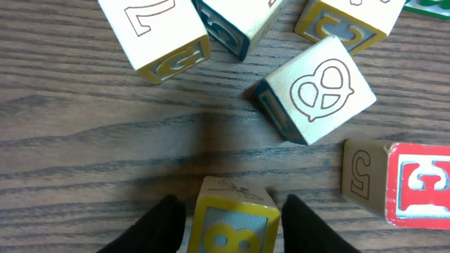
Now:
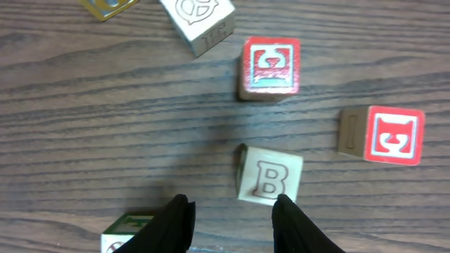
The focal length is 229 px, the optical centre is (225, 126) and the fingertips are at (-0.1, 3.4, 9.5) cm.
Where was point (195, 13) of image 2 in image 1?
[319, 105]
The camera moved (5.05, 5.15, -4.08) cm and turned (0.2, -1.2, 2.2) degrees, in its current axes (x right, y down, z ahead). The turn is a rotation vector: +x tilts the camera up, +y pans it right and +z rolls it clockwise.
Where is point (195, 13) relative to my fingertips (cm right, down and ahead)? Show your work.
Same point in image 1: (319, 105)
Lens distortion: small
Without the rotation = (319, 105) rotated by (-0.2, 1.2, -2.2) degrees = (324, 102)
Shift in x = 324 − 195 = 129 px
Pixels from centre = 324 − 225 = 99 px
Depth = (focal length × move right − pixels from centre × move ahead) ÷ shift = (229 × 5.05 − 99 × (-4.08)) ÷ 129 = (1156.45 − (-403.92)) ÷ 129 = 1560.37 ÷ 129 = 12.1 cm
Right of the camera = (x − centre x) × depth ÷ focal length = (195 − 225) × 12.1 ÷ 229 = -1.6 cm
Down from the camera = (y − centre y) × depth ÷ focal length = (13 − 126) × 12.1 ÷ 229 = -6.0 cm
Offset = (right, down, depth) − fingertips = (-1.6, -6.0, 12.1) − (-0.1, 3.4, 9.5) = (-1.5, -9.4, 2.6) cm
Is that point where the fingertips would close? no
